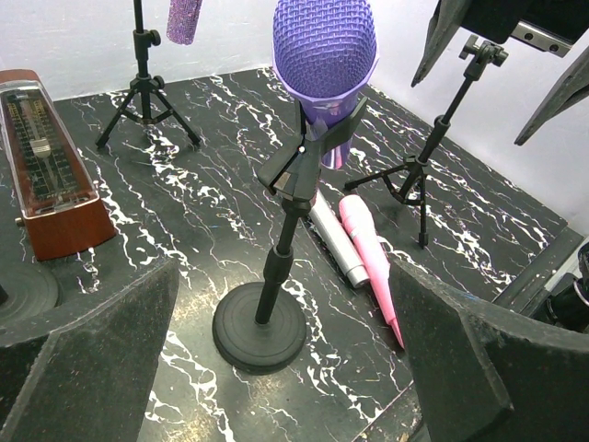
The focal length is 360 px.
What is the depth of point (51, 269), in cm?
42.3
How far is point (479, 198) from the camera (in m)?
0.69
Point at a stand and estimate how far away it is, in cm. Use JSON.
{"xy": [490, 52], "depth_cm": 43.0}
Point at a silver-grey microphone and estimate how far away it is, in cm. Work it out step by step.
Pixel: (329, 229)
Endpoints: (327, 245), (346, 233)
Apparent span = √((346 − 327)² + (245 − 233)²) = 22 px
True span ≈ 3.3 cm
Depth = focal length × true span / apparent span = 360 × 3.3 / 22 = 54.0 cm
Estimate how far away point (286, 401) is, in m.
0.38
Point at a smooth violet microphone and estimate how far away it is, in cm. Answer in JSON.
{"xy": [324, 48], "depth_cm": 14.1}
